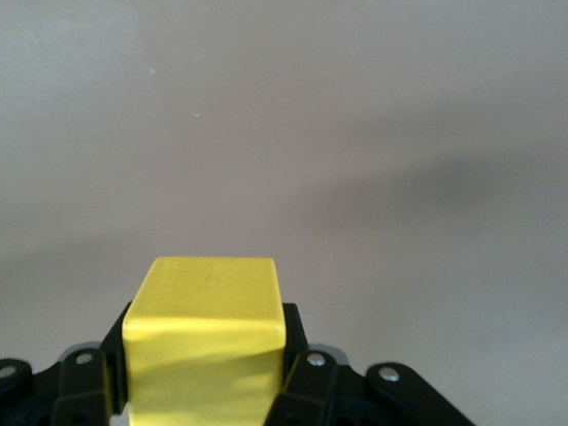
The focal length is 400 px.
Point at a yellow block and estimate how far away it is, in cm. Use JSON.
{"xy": [204, 330], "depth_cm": 12.5}
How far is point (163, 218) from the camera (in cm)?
48.6
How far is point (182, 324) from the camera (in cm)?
12.6
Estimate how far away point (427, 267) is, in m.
0.502
